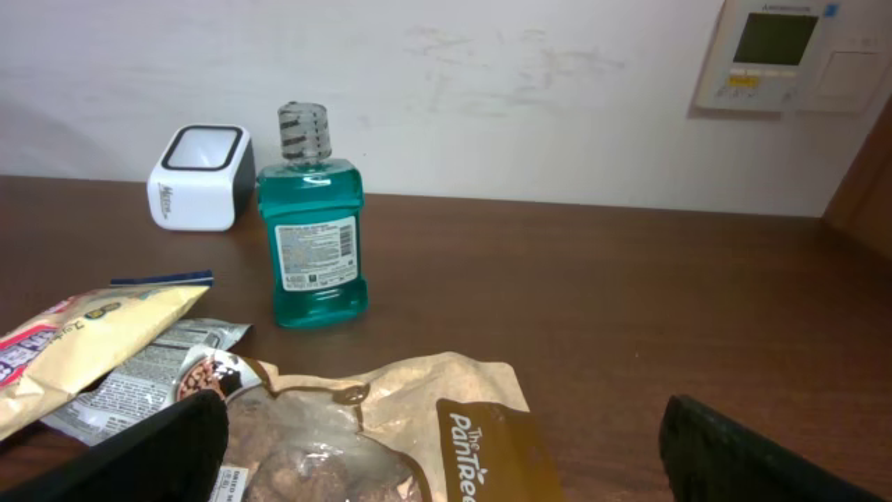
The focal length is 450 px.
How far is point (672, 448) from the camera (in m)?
0.090
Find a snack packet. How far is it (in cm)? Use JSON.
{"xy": [60, 350], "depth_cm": 26.3}
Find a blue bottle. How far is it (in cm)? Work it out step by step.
Pixel: (311, 197)
Edge pixels: (262, 216), (359, 212)
Apparent span = sqrt((359 - 262)^2 + (216 - 212)^2) = 97 px
True span: about 6.9 cm
Depth = focal length * true span / apparent span = 450 * 6.9 / 97 = 32.0 cm
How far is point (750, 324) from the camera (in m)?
0.416
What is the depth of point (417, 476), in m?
0.226
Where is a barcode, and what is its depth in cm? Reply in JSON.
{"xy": [349, 227], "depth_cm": 34.5}
